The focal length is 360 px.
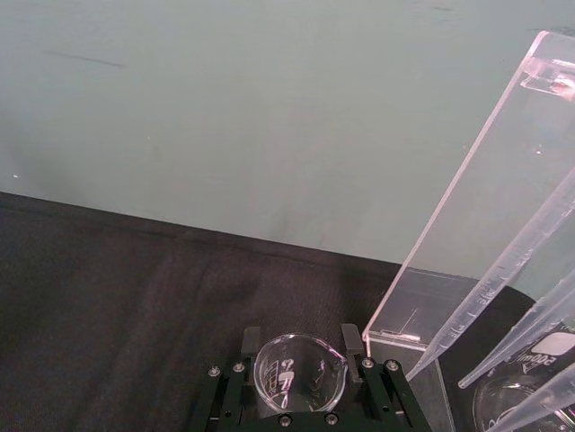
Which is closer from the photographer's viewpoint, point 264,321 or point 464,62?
point 264,321

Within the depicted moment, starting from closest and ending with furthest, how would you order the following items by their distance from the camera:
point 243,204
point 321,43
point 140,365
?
point 140,365 < point 321,43 < point 243,204

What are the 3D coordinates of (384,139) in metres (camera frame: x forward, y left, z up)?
(0.627, -0.175, 0.138)

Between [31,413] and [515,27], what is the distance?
2.161 feet

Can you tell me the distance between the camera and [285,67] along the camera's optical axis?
55.3 centimetres

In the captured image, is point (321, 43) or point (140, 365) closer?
point (140, 365)

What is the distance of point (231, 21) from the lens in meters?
0.514

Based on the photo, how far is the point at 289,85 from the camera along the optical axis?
1.879 feet

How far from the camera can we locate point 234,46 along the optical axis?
53.7 cm

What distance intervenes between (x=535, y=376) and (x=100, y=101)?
2.245ft

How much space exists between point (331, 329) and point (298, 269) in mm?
52

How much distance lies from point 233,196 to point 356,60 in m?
0.356

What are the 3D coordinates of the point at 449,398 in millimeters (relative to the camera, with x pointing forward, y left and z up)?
(215, -101, -111)

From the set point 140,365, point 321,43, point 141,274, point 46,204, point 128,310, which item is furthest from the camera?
point 321,43

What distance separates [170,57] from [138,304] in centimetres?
45.8

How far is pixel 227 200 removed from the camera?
2.451 feet

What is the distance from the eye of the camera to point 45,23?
53.0 centimetres

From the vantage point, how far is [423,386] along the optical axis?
0.216 metres

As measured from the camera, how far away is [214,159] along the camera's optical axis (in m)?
0.679

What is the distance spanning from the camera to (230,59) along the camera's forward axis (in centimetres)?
55.1

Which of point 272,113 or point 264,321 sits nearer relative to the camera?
point 264,321

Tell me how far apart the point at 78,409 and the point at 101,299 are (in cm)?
6.5

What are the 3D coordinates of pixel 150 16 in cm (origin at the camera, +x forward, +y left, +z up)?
(51.6, 19.9, 29.5)
